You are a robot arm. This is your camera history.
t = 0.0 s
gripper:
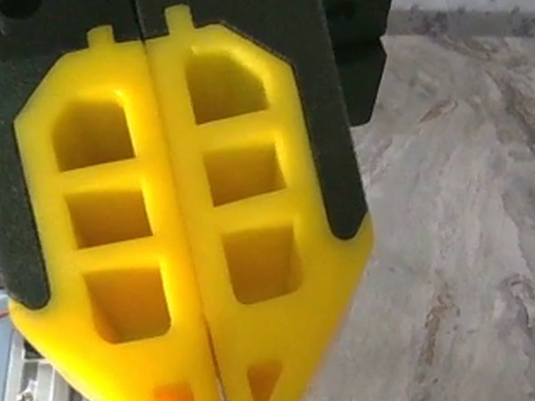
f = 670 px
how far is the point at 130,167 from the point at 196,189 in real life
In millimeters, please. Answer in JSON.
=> {"result_mm": 9}
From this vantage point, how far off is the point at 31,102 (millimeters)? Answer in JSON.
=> {"result_mm": 90}
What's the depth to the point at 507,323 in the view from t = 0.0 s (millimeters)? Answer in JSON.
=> {"result_mm": 476}
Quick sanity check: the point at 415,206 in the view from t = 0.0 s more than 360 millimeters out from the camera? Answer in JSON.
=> {"result": true}
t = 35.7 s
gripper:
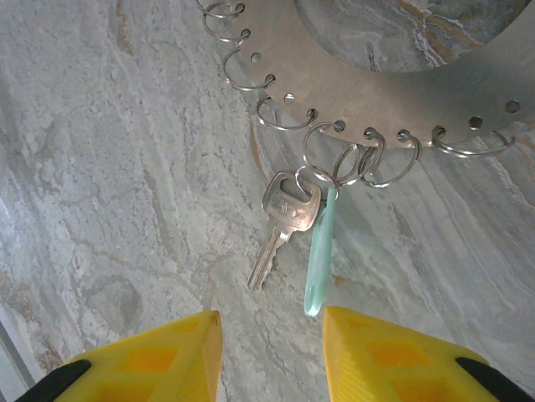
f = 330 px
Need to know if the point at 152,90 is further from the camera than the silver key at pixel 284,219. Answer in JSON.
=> {"result": true}
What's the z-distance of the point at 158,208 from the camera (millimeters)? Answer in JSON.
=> {"result_mm": 157}
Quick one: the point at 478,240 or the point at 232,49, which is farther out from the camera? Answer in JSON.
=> {"result": "point at 232,49"}
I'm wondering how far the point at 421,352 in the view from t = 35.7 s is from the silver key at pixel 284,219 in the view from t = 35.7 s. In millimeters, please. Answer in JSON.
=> {"result_mm": 77}
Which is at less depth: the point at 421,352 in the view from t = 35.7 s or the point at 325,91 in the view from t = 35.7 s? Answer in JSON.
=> {"result": "point at 421,352 in the view from t = 35.7 s"}
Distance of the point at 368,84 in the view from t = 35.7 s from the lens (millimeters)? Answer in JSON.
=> {"result_mm": 124}
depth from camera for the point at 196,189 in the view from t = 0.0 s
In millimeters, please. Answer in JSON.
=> {"result_mm": 89}
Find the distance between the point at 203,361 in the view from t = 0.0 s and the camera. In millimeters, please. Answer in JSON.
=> {"result_mm": 87}
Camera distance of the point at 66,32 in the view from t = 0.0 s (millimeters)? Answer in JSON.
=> {"result_mm": 96}
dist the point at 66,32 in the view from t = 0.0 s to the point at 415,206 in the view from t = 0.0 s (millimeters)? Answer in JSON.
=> {"result_mm": 470}
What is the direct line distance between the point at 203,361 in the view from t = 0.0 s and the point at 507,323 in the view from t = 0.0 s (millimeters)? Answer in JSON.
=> {"result_mm": 434}
